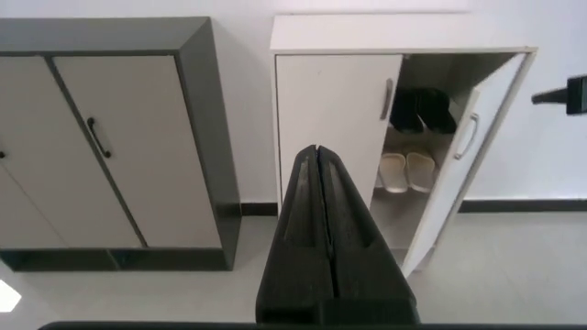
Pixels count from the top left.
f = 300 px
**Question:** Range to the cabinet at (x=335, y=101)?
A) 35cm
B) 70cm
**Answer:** B)

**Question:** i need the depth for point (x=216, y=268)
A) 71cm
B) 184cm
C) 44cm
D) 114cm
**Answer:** D)

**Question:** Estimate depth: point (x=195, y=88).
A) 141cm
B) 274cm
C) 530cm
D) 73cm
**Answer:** D)

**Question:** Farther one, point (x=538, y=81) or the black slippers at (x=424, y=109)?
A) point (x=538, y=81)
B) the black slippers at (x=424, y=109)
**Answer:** A)

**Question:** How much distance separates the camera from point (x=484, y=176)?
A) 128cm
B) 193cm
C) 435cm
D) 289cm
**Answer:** A)

